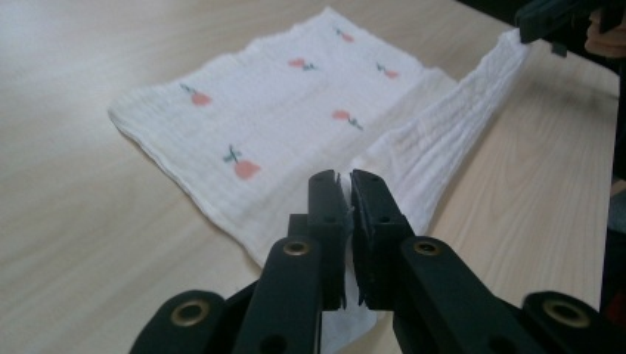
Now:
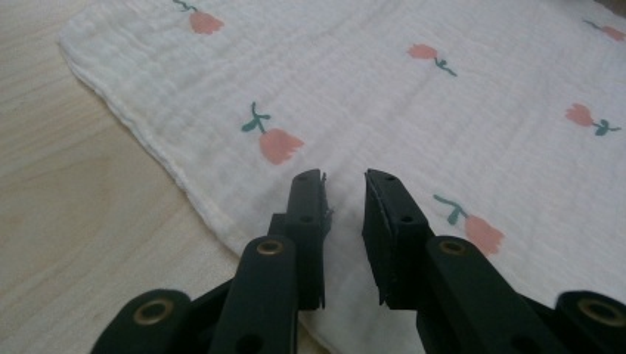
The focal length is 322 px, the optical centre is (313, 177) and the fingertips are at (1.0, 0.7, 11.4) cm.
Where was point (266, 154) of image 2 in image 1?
[238, 174]
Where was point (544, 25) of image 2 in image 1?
[424, 99]
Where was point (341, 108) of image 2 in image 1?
[286, 149]
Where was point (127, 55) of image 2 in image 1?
[153, 118]
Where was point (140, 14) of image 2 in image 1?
[161, 94]
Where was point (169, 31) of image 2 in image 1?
[178, 104]
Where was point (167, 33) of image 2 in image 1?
[177, 106]
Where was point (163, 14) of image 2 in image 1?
[174, 94]
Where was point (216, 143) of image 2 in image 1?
[208, 168]
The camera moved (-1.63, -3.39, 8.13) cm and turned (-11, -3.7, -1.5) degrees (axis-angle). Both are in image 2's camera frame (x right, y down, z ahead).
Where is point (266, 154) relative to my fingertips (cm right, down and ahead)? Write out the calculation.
Match in image 1: (238, 174)
Lens distortion: small
Without the rotation = (238, 174) rotated by (11, 3.7, 1.5) degrees = (259, 110)
Shift in y = 110 − 154 = -44 px
Pixels from centre = 110 − 177 = -67 px
Depth = (focal length × move down − pixels from centre × move ahead) / shift = (322 × (-3.39) − (-67) × 8.13) / (-44) = (-1091.58 − (-544.71)) / (-44) = -546.87 / (-44) = 12.4 cm
Right of the camera = (x − centre x) × depth / focal length = (266 − 313) × 12.4 / 322 = -1.8 cm
Down from the camera = (y − centre y) × depth / focal length = (154 − 177) × 12.4 / 322 = -0.9 cm
From the fingertips = (right, down, depth) − fingertips = (-1.8, -0.9, 12.4) − (1.0, 0.7, 11.4) = (-2.8, -1.6, 1.0) cm
Between the fingers? maybe
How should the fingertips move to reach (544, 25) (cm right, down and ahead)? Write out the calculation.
Match in image 1: (424, 99)
Lens distortion: small
Without the rotation = (424, 99) rotated by (11, 3.7, 1.5) degrees = (460, 30)
Shift in x = 460 − 544 = -84 px
Pixels from centre = 460 − 313 = 147 px
Depth = (focal length × move right − pixels from centre × move ahead) / shift = (322 × (-1.63) − 147 × 8.13) / (-84) = (-524.86 − 1195.11) / (-84) = -1719.97 / (-84) = 20.5 cm
Right of the camera ≈ 14.9 cm
Down from the camera ≈ -9.8 cm
From the fingertips = (right, down, depth) − fingertips = (14.9, -9.8, 20.5) − (1.0, 0.7, 11.4) = (13.9, -10.5, 9.1) cm
Between the fingers? no
